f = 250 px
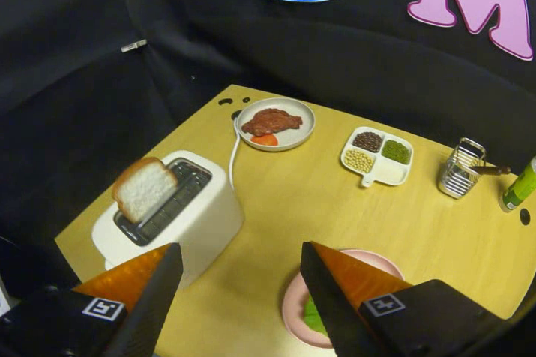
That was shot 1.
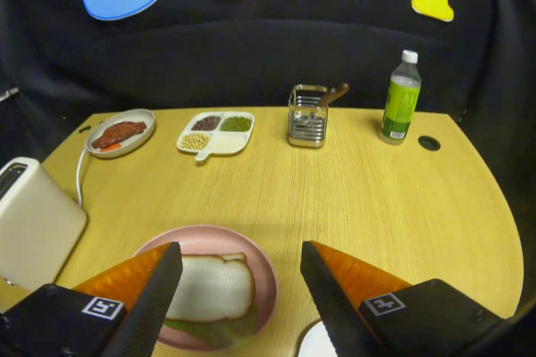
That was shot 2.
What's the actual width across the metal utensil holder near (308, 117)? 0.073 m.
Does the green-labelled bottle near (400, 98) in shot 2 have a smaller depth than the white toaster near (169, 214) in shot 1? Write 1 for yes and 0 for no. 0
